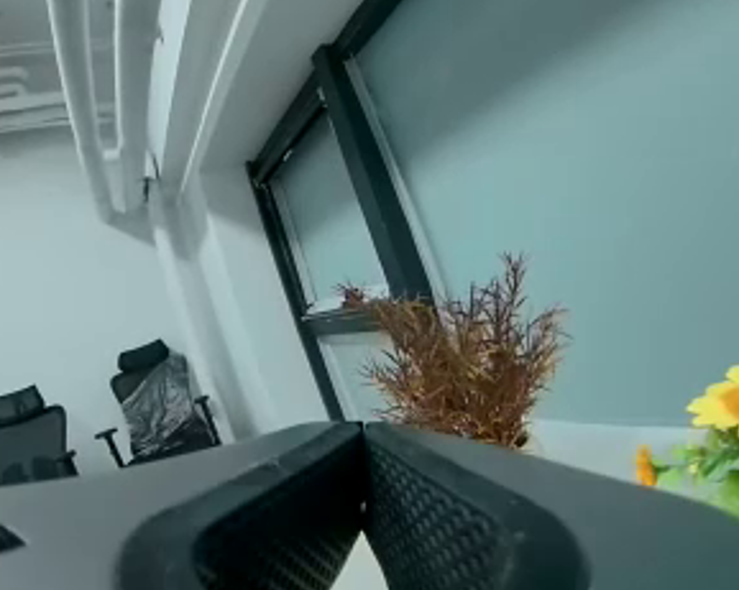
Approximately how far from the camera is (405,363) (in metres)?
0.391

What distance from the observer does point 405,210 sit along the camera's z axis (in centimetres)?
113.3

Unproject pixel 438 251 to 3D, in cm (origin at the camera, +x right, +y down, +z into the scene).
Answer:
(20.1, -12.4, 110.4)

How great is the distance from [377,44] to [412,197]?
1.573ft

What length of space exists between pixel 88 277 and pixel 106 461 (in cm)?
124.1

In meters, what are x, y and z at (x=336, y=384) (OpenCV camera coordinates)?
(-0.168, 0.457, 1.962)

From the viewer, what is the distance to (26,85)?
1790mm

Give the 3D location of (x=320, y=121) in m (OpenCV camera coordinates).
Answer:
(-0.182, -0.640, 1.326)

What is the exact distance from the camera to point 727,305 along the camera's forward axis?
0.541 meters

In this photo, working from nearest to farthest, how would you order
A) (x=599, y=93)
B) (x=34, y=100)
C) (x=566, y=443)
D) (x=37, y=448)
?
(x=566, y=443), (x=599, y=93), (x=37, y=448), (x=34, y=100)

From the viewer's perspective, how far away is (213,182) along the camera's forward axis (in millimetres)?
1783

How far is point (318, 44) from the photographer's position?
41.03 inches

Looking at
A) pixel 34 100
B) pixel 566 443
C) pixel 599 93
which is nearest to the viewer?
pixel 566 443

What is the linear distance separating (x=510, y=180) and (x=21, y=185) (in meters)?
3.081

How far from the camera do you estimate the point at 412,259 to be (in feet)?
3.748

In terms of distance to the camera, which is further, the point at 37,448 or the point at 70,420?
the point at 70,420

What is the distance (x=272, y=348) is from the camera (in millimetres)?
1857

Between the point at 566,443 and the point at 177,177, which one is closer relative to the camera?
the point at 566,443

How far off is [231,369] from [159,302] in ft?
2.369

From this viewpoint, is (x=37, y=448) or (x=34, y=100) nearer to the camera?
(x=37, y=448)

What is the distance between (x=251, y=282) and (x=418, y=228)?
3.349 feet

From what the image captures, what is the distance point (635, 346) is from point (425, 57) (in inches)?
33.50

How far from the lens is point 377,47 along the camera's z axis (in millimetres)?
1000
